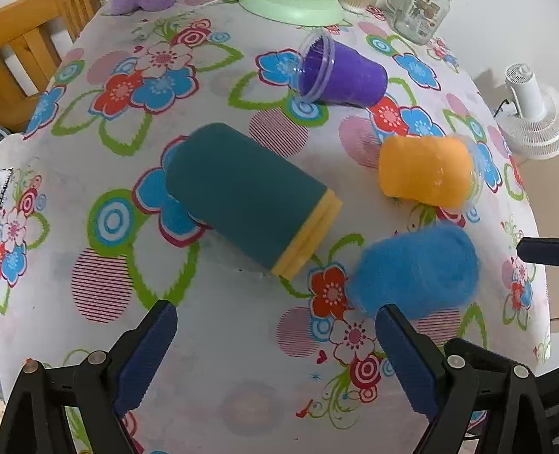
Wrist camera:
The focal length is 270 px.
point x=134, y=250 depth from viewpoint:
18.0 cm
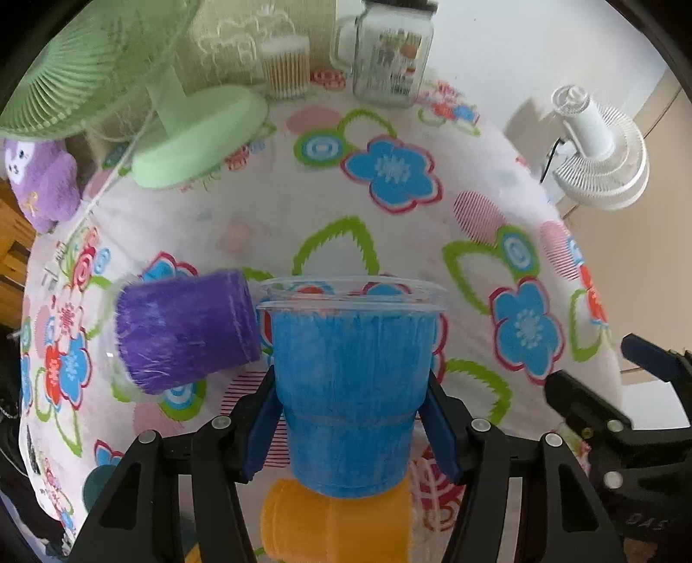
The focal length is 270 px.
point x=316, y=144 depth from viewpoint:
21.6 cm
